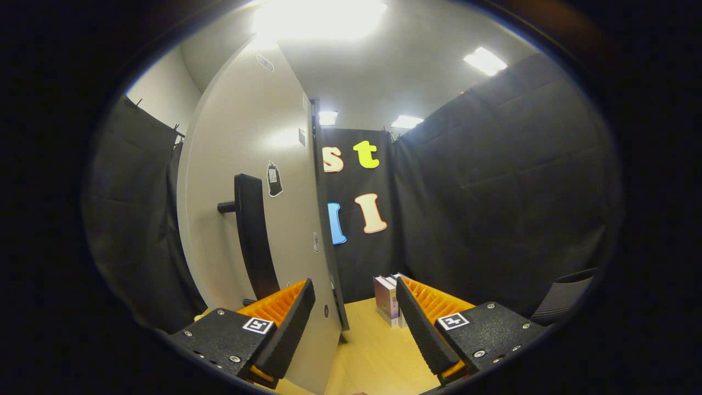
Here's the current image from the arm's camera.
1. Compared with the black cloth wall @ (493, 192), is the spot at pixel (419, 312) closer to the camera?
Yes.
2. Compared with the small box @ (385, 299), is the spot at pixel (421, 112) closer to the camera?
No.
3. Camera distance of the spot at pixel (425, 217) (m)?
The spot at pixel (425, 217) sits about 1.107 m away.
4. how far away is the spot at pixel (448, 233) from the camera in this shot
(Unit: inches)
Its depth is about 36.1 in.
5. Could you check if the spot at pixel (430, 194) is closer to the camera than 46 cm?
No.
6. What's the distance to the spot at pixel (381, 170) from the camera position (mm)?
The spot at pixel (381, 170) sits about 1373 mm away.
